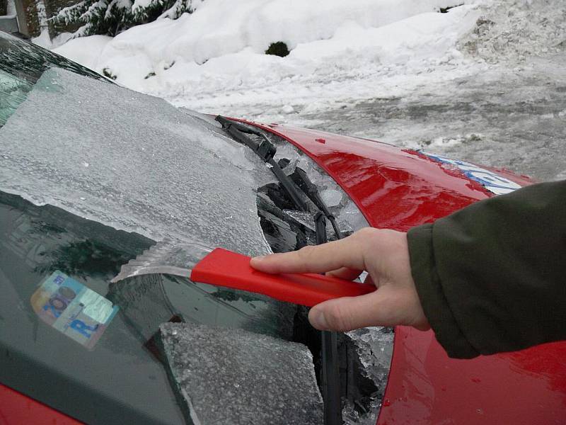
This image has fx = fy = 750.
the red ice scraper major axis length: 236 millimeters.
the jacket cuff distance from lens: 663 millimeters.
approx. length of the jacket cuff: 121 millimeters.
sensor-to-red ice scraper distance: 701 millimeters.
